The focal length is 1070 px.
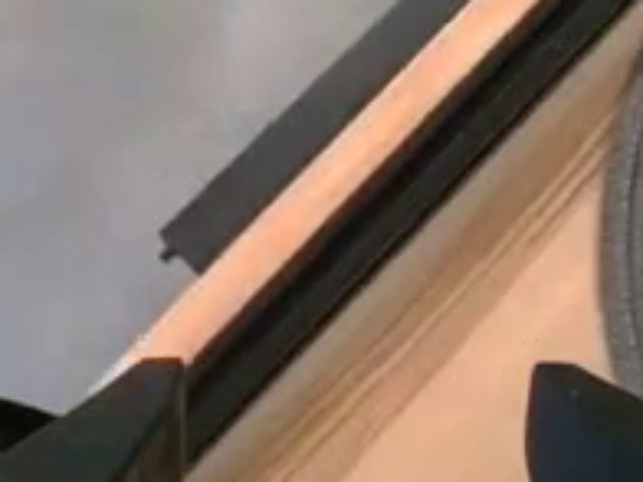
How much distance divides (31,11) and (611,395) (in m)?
1.471

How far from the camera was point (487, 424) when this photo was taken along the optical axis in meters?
0.331

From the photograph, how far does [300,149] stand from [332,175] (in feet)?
3.144

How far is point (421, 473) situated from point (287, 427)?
1.79 inches

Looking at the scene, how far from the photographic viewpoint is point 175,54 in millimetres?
1389

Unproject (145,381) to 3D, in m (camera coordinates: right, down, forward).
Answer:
(-0.016, 0.013, 0.099)

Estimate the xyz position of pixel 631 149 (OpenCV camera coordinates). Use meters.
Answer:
(0.099, -0.030, 0.345)

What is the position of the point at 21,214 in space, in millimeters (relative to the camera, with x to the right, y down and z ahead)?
(-391, -34, 1368)

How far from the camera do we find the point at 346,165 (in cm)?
35.4

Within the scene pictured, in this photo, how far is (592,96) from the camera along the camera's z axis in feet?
1.169

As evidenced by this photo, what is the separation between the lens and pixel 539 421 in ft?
0.343

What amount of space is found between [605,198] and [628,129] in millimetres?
25

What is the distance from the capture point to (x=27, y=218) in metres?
1.364

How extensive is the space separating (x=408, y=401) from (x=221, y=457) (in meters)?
0.064

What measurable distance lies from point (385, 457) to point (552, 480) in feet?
0.783

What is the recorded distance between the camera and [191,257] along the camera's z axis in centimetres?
130.1

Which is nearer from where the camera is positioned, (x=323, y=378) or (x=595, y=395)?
(x=595, y=395)

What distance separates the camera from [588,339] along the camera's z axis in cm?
33.2

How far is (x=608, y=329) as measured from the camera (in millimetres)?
330
